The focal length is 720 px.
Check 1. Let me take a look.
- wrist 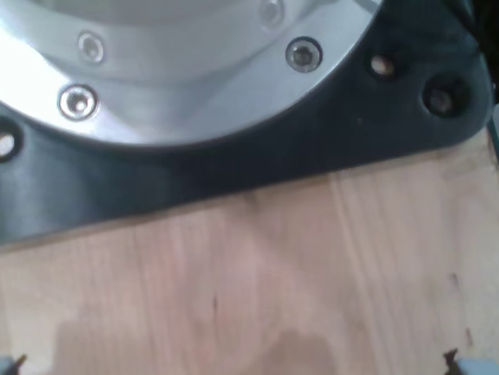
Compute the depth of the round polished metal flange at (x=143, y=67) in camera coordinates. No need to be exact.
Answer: 13 cm
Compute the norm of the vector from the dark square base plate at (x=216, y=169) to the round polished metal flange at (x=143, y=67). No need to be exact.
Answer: 5 cm
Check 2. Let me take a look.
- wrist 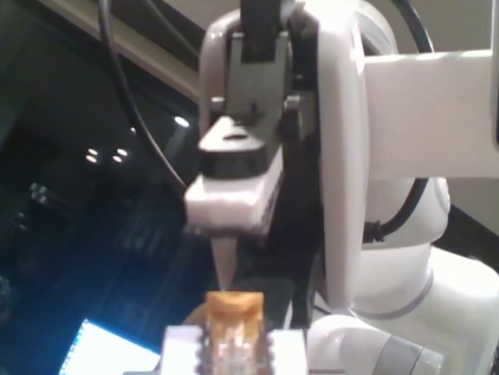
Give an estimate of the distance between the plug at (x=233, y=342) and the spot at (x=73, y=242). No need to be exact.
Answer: 303 cm
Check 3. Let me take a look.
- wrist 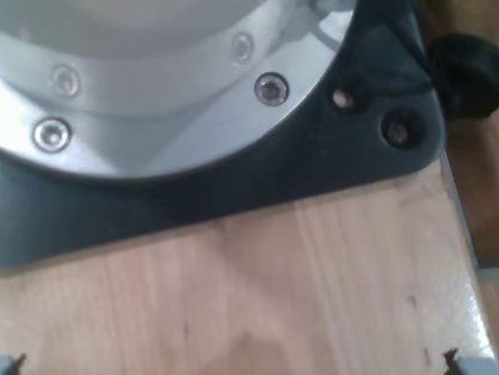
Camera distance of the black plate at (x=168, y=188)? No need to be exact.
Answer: 17 cm
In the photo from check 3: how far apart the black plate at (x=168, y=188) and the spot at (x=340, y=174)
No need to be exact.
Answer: 5 cm
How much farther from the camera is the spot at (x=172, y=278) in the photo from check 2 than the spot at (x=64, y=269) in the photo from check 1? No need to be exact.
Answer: 305 cm
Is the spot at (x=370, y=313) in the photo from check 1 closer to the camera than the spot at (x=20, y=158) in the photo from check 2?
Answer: yes
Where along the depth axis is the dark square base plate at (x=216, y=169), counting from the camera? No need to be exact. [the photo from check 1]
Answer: 17 cm
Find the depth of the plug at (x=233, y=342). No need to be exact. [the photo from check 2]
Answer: 12 cm
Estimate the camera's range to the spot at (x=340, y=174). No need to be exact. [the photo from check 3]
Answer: 19 cm
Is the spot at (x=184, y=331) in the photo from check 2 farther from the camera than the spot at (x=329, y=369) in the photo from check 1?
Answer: no
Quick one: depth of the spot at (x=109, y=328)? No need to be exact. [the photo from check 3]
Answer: 19 cm
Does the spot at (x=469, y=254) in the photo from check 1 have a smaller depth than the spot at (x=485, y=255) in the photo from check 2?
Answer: yes
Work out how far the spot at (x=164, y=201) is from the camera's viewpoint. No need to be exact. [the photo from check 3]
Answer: 17 cm
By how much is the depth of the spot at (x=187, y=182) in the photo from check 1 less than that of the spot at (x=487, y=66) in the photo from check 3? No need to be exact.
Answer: 4 cm
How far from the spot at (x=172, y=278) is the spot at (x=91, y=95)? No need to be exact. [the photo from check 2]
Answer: 88 cm
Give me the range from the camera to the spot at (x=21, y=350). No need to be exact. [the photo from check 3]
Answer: 18 cm
